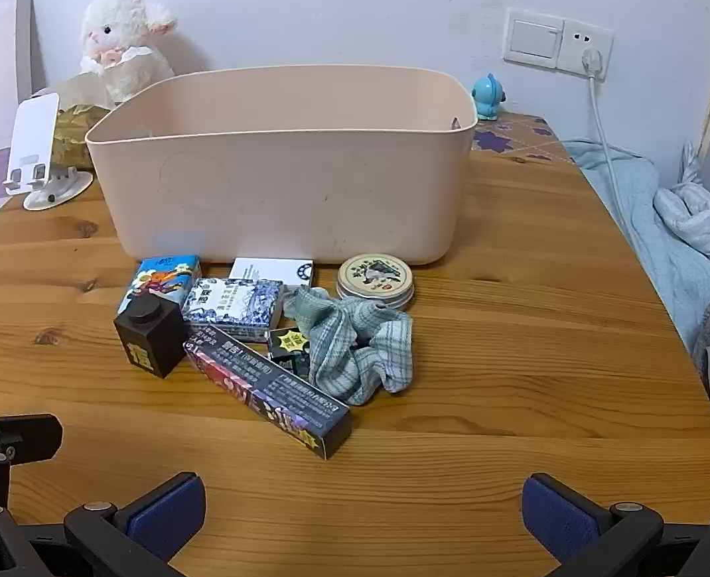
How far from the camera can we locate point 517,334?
1.091ft

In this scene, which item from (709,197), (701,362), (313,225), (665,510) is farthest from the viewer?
(709,197)

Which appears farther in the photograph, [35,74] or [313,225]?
[35,74]

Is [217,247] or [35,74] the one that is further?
[35,74]

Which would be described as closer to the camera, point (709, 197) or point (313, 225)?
point (313, 225)

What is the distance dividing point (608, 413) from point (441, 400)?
10.9cm

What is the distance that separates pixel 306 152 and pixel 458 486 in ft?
0.729

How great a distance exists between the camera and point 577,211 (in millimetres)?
485

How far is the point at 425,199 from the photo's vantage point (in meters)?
0.340

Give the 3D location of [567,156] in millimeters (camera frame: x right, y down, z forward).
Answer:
(283, -186, 612)

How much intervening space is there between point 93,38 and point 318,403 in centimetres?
66.9

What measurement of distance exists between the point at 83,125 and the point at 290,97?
0.290 m

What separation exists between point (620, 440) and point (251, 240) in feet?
0.947

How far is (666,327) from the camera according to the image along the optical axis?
343 mm

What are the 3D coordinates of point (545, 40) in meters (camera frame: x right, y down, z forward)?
(0.288, -0.401, 0.668)

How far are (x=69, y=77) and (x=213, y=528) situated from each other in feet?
2.806

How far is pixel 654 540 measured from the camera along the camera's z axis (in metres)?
0.069

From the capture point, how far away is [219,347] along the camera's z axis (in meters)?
0.288

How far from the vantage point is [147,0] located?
612 mm

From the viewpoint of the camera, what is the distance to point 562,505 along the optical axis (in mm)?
100

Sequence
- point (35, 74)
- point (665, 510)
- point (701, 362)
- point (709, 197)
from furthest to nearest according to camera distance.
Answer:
point (35, 74) → point (709, 197) → point (701, 362) → point (665, 510)

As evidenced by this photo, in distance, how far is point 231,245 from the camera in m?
0.367

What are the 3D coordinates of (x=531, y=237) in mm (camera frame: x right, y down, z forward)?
(162, -50, 437)
